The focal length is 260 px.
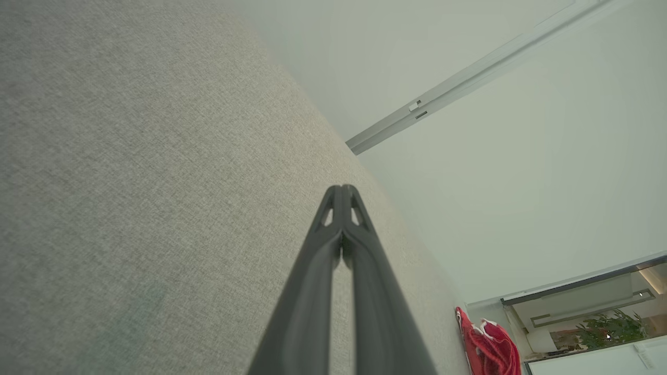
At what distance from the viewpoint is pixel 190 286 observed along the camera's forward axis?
156 millimetres

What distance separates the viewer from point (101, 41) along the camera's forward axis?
0.17m

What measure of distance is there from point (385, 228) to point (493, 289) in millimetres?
1049

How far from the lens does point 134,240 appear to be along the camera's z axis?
5.63 inches

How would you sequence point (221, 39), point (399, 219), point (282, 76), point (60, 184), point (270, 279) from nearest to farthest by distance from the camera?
point (60, 184) < point (270, 279) < point (221, 39) < point (282, 76) < point (399, 219)

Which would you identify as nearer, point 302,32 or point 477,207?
point 302,32

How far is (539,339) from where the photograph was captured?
345.6 cm

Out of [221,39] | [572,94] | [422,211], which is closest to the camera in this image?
[221,39]

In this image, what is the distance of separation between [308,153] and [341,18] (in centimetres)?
47.3

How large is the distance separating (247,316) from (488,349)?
0.50 metres

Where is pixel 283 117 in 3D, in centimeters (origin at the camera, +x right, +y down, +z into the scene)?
(-6.2, -7.7, 31.8)

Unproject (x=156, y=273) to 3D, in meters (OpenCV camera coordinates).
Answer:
(-0.103, 0.056, 0.145)

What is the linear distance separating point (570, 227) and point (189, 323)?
1208 millimetres

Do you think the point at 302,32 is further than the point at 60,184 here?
Yes

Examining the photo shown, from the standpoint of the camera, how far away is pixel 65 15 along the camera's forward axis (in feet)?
0.53

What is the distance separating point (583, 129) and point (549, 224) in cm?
37.1

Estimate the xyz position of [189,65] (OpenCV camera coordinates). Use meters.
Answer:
(-0.132, -0.105, 0.231)

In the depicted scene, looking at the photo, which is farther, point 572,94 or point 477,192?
point 477,192

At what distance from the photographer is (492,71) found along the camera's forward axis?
649 mm

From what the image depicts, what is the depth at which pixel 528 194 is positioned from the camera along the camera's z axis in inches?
33.07

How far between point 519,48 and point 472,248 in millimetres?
736

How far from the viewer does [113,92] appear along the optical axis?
0.17m

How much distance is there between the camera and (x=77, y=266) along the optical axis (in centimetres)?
12.0
